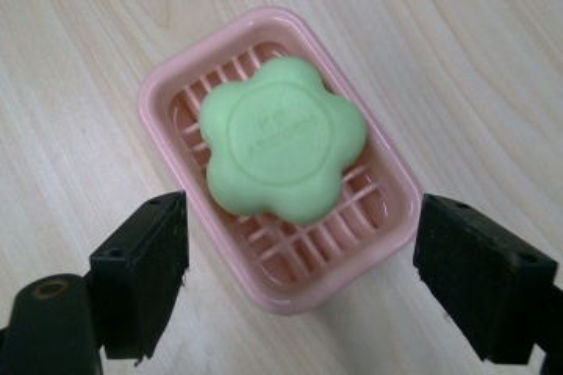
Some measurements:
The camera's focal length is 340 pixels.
estimated width of the green flower-shaped soap seen at (283, 138) (cm):
6
closer: the green flower-shaped soap seen at (283, 138) or the pink slatted soap dish seen at (385, 169):
green flower-shaped soap
